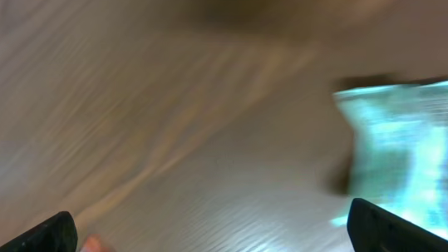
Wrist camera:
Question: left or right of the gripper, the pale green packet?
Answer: right

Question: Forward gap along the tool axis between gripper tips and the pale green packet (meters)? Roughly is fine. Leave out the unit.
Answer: 0.13

